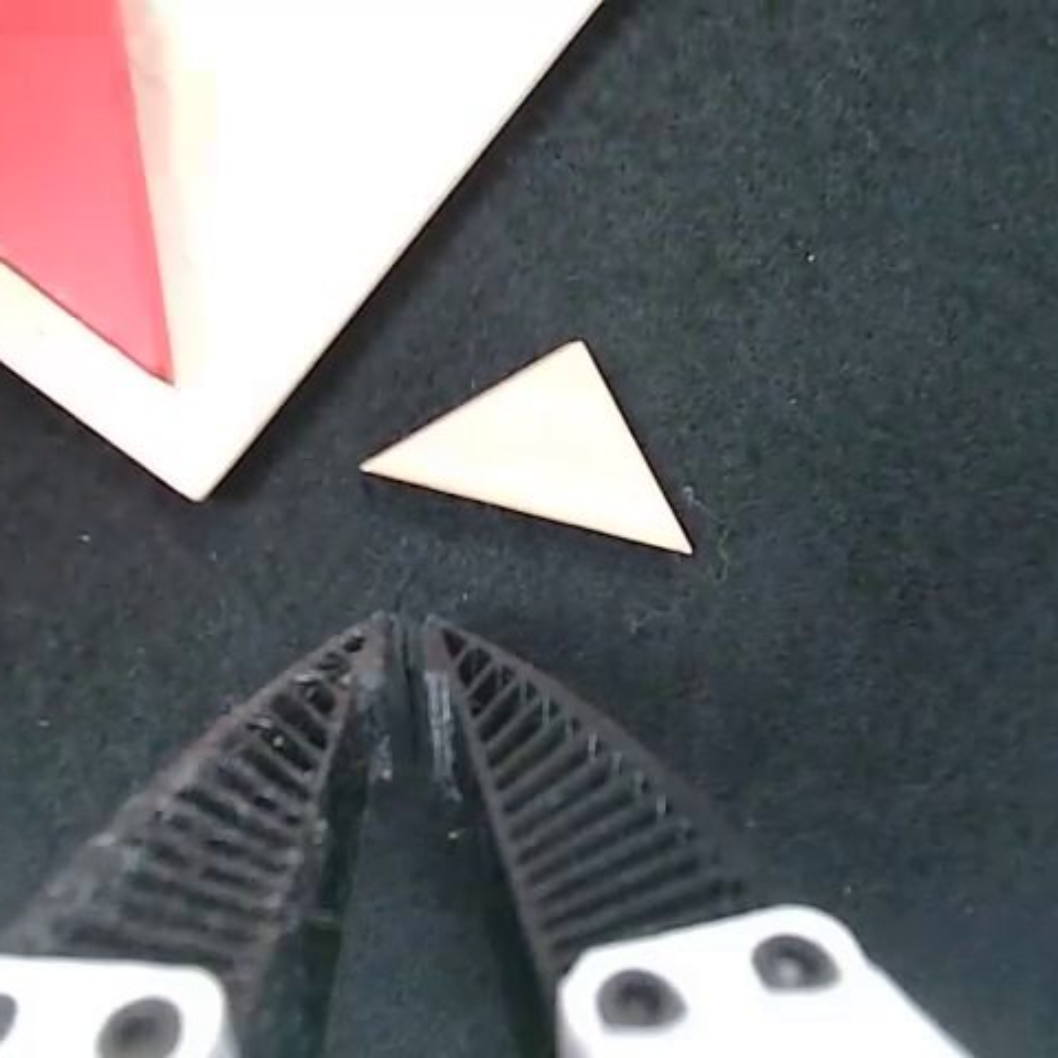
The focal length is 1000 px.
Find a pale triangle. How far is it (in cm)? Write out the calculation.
Location: (543, 452)
Opposite edges: (525, 511), (568, 343)
Apparent span = √((568 − 525)² + (511 − 343)²) = 173 px
Actual span ≈ 2.4 cm
Distance from the camera = focal length × actual span / apparent span = 1000 × 2.4 / 173 = 13.9 cm
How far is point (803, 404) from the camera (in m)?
0.16
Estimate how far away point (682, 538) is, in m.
0.15
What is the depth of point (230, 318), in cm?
13.4
